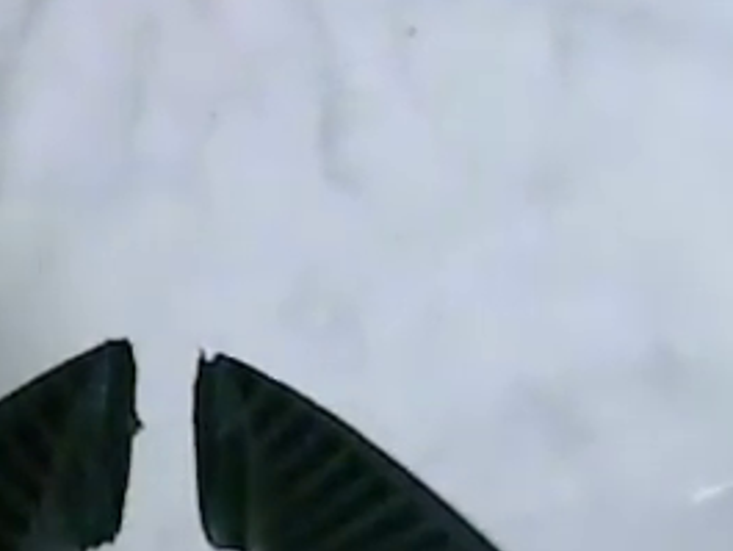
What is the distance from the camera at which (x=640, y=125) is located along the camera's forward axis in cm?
21.6

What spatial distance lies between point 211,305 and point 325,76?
43mm

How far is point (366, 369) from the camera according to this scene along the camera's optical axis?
0.622ft

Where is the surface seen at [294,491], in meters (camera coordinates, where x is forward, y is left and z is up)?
(0.115, 0.007, -0.020)

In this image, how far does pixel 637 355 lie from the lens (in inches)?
8.06

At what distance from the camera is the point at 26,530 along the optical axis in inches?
4.13

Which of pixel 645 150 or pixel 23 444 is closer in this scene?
pixel 23 444

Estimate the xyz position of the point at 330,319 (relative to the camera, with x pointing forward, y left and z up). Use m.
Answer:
(0.189, 0.005, -0.007)

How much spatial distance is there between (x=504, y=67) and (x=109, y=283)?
7.7 centimetres

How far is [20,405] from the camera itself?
121 mm

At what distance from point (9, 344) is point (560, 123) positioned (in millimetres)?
98

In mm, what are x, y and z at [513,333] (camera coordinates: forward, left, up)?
(199, -23, -9)

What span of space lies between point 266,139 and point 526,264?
0.151ft

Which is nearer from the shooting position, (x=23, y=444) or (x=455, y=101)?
(x=23, y=444)

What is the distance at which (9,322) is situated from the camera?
0.170m

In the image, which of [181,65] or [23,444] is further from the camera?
[181,65]

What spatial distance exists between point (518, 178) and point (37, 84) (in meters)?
0.079

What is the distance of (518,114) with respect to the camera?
0.209 m

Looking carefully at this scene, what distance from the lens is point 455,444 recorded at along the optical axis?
0.629 feet

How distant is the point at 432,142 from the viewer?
20.2 centimetres
